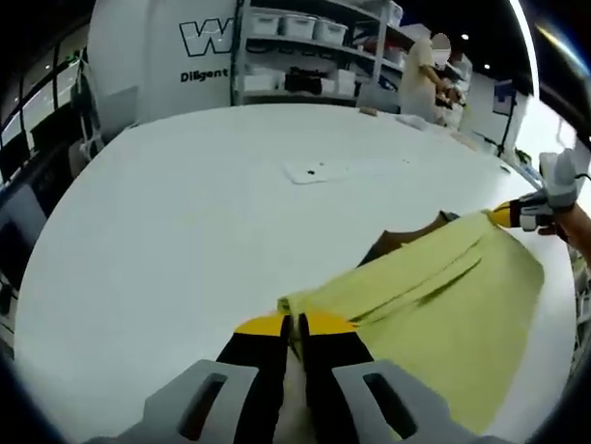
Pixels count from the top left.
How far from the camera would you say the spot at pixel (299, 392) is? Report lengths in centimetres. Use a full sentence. The camera sees the spot at pixel (299, 392) at a depth of 8.7 centimetres.
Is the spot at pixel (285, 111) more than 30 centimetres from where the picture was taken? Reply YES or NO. YES
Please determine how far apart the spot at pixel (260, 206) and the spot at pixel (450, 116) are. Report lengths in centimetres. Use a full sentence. The real-world distance between the spot at pixel (260, 206) and the spot at pixel (450, 116) is approximately 438.6 centimetres.
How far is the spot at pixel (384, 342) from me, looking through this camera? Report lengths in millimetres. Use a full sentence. The spot at pixel (384, 342) is at a depth of 102 millimetres.
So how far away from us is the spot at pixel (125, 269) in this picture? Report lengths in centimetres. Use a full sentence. The camera is separated from the spot at pixel (125, 269) by 13.3 centimetres.
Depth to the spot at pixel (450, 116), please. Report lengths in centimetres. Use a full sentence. Seen from the camera, the spot at pixel (450, 116) lies at a depth of 269.6 centimetres.
